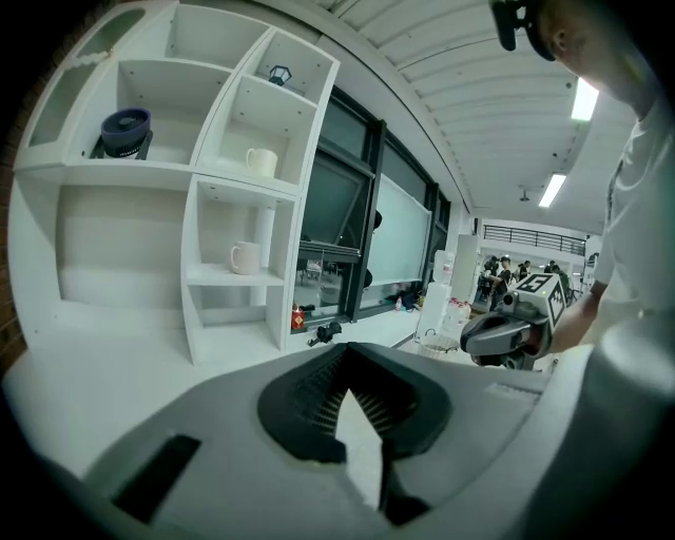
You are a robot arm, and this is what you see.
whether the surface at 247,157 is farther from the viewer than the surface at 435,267 no
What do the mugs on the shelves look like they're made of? They look like they're made of ceramic.
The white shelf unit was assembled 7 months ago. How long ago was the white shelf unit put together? It was assembled 7 months ago.
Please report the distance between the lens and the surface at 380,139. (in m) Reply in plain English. Along the camera's viewing axis, the surface at 380,139 is 1.38 m out.
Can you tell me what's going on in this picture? A wide-angle view from a gripper shows a white shelf unit holding two mugs and a few other items, beside dark-framed windows, with a person in a white top on the right holding a device and more people in the background.
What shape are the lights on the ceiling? They are long, narrow rectangles.
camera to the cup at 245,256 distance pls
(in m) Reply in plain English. In this image, the depth of the cup at 245,256 is roughly 0.42 m.
